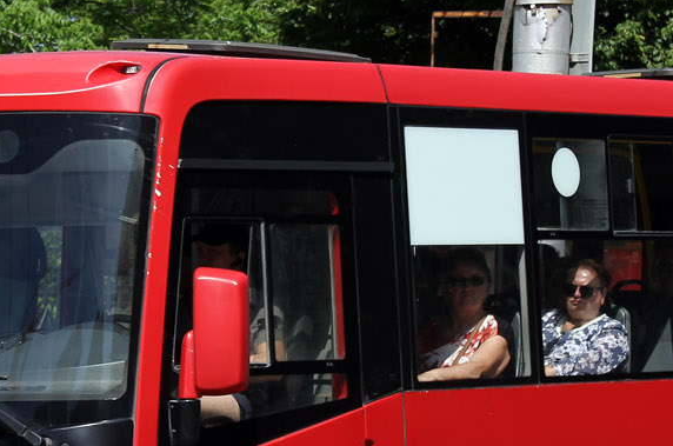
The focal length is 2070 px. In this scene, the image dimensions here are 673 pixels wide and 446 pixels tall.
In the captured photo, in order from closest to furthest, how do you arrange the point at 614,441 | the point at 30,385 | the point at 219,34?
1. the point at 30,385
2. the point at 614,441
3. the point at 219,34

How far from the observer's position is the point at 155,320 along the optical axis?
764 cm

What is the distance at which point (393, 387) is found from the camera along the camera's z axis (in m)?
8.54

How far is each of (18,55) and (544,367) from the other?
2717 millimetres

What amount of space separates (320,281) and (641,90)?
7.72 ft

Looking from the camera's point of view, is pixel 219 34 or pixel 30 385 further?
pixel 219 34

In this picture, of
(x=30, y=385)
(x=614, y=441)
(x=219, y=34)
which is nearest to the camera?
(x=30, y=385)

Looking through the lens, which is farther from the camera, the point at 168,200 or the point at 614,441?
the point at 614,441

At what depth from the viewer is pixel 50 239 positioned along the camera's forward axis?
772cm

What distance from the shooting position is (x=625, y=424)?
31.1 feet

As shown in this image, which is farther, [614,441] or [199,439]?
[614,441]

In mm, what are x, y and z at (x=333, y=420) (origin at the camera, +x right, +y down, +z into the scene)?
(-12, 794, 8306)

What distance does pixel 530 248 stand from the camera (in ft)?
30.3

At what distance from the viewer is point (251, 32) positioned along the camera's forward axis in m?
34.9

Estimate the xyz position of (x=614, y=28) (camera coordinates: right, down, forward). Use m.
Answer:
(4.56, -3.17, 34.09)

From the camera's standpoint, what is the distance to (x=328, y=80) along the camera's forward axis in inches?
340

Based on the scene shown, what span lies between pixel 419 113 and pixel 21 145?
1895mm

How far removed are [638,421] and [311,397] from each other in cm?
197

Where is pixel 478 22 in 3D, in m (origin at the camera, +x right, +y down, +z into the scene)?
(2.42, -3.41, 35.58)

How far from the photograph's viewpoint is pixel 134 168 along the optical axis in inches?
305

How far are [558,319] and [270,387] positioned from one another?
174 centimetres

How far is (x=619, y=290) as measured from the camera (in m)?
9.58

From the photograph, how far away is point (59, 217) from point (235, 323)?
0.84 m
